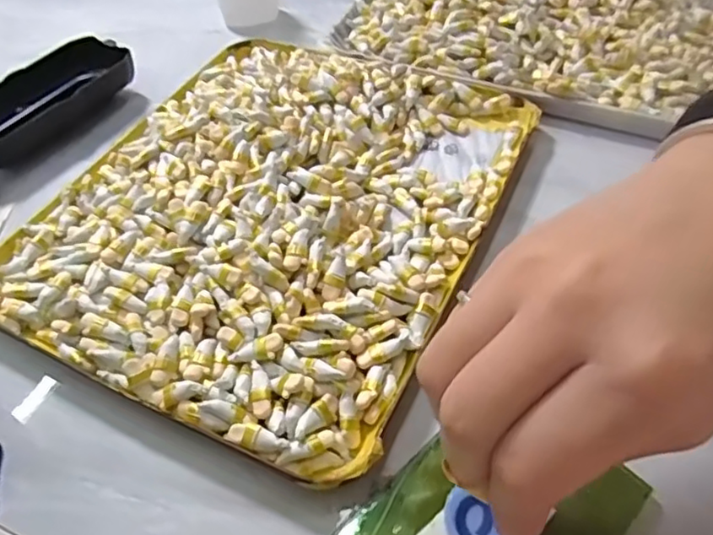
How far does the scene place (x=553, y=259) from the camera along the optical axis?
16.0 centimetres

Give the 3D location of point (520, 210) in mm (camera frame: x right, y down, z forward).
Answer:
(80, -28, 305)

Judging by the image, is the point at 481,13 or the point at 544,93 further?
the point at 481,13

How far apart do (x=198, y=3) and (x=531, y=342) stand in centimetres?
40.3

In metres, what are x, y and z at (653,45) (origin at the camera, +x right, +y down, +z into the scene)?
(0.169, -0.127, 0.361)

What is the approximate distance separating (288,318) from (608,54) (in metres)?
0.26

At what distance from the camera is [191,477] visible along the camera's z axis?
0.718 ft

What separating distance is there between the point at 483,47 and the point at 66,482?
310 millimetres

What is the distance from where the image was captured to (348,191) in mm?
291

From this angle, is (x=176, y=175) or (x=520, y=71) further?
(x=520, y=71)

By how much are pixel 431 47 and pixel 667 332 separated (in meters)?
0.28

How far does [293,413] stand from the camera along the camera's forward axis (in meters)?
0.22

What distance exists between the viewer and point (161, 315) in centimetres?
24.4

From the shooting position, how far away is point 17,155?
1.066ft

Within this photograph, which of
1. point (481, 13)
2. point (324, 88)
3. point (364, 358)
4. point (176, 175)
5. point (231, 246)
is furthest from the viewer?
point (481, 13)

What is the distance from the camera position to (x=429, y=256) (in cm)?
27.4

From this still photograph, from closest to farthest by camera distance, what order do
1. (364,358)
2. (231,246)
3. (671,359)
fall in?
1. (671,359)
2. (364,358)
3. (231,246)

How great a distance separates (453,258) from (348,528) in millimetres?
123

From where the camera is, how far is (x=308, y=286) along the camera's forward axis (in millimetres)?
251

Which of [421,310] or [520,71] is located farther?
[520,71]

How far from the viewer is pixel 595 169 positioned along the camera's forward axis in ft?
1.07

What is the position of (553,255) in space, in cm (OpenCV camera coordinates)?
(5.1, -0.3, 16.1)

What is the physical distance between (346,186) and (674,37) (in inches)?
8.70
